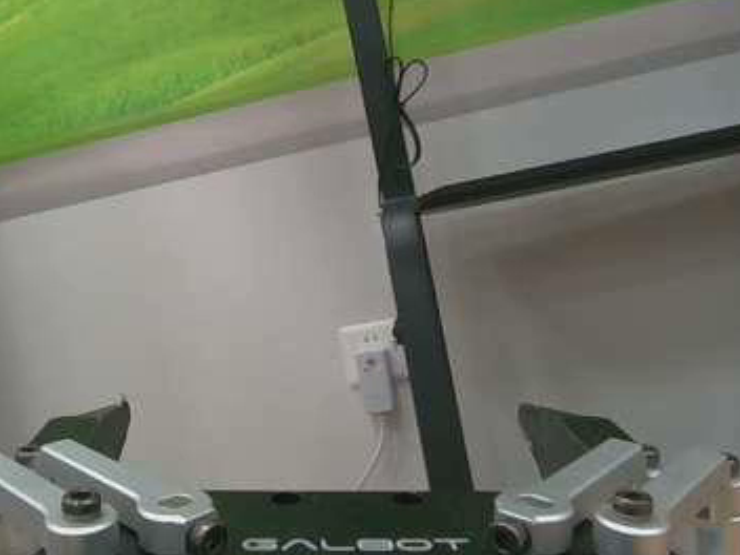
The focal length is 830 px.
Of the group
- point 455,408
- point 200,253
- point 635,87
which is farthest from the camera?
point 200,253

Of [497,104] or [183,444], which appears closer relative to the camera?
[497,104]

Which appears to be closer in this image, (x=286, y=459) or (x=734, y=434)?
(x=734, y=434)

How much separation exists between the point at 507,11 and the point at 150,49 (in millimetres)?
512

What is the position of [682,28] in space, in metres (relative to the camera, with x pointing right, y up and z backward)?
(0.399, 0.322, -1.085)

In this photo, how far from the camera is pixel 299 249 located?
1.17 m

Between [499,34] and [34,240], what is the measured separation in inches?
29.37

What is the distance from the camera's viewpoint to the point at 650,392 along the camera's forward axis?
112.3 centimetres

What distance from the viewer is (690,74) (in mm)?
1088

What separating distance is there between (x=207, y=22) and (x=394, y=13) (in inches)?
10.67

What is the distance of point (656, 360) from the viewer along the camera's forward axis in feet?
3.67

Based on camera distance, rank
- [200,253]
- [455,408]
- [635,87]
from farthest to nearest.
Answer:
[200,253]
[635,87]
[455,408]

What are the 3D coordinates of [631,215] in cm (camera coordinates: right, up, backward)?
(33.8, 8.2, -110.9)

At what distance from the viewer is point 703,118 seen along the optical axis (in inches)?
42.77

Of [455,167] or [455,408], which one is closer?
[455,408]

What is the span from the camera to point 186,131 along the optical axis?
1178 millimetres

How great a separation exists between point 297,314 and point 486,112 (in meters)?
0.38

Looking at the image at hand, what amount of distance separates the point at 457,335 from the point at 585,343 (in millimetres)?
167

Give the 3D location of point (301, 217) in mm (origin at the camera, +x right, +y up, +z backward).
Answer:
(-99, 85, -1166)

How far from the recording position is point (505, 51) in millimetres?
1114

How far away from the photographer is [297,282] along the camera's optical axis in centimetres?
117.4

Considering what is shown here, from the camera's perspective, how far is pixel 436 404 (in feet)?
2.85

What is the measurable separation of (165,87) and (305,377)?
18.51 inches
